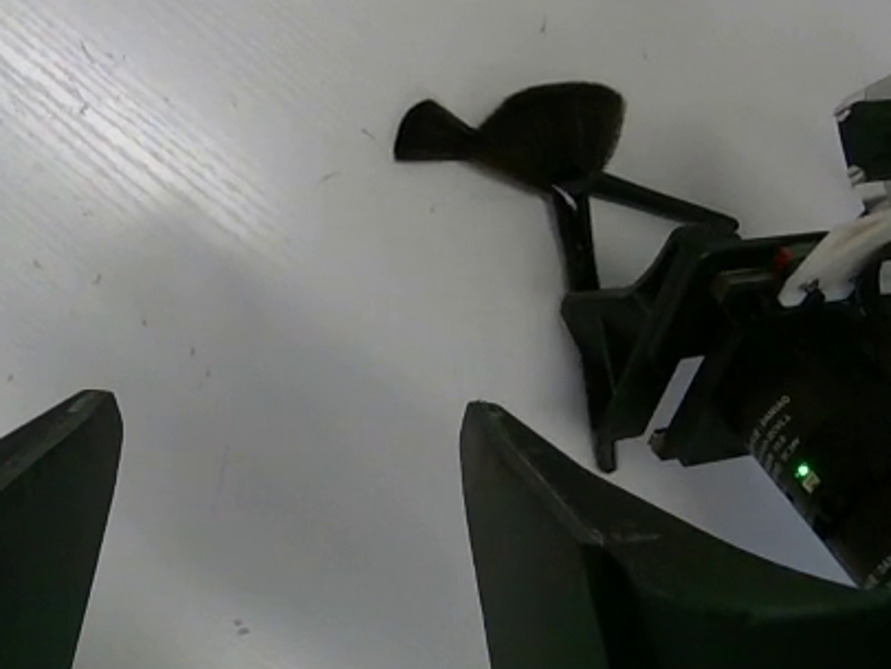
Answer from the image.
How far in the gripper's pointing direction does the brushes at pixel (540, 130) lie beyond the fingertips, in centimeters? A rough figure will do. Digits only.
22
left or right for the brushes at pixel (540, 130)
right
